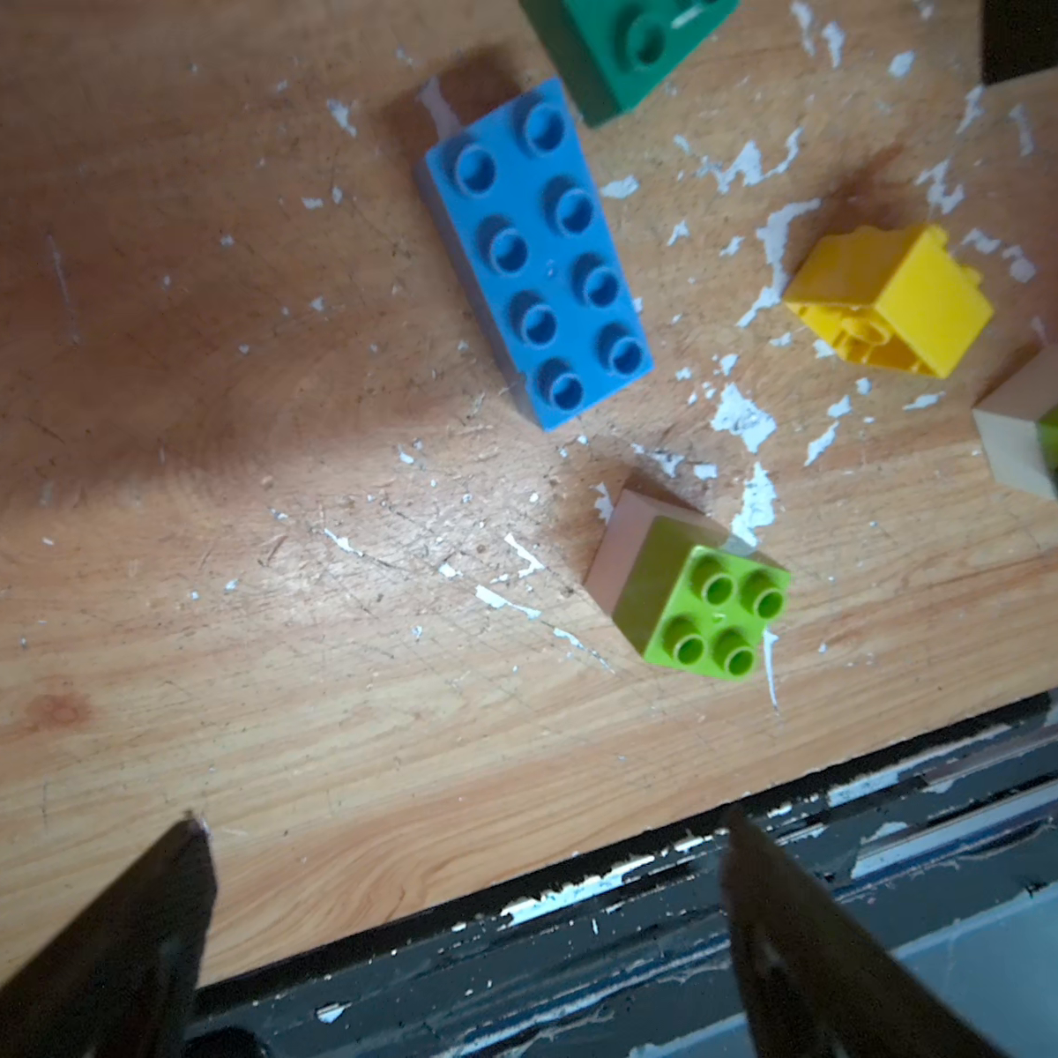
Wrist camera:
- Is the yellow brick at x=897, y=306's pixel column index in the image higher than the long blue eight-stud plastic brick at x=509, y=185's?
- yes
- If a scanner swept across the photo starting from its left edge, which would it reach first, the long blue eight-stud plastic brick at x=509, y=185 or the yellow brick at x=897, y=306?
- the long blue eight-stud plastic brick
